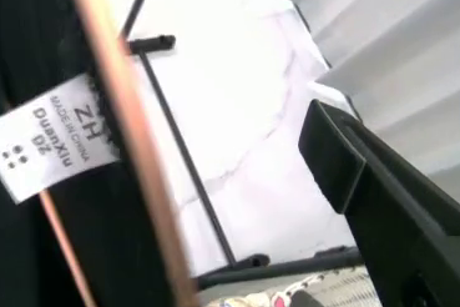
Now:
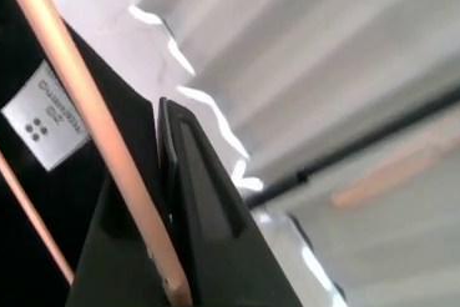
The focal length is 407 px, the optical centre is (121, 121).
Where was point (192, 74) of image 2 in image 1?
[325, 67]
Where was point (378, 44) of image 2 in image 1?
out of view
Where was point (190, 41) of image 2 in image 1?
[329, 28]
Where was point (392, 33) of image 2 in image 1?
out of view
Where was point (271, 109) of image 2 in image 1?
[425, 116]
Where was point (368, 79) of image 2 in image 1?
out of view
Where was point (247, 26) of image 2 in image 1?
[407, 17]
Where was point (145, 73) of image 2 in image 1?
[272, 62]
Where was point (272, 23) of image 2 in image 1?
[443, 14]
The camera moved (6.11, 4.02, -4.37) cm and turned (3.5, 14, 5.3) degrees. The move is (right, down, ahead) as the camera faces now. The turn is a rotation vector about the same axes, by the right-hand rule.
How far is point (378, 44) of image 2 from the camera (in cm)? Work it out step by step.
Same point in image 1: out of view, so can't triangulate
Estimated depth ≈ 108.1 cm
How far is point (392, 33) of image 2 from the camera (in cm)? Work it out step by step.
Same point in image 1: out of view, so can't triangulate
Estimated depth ≈ 104.9 cm
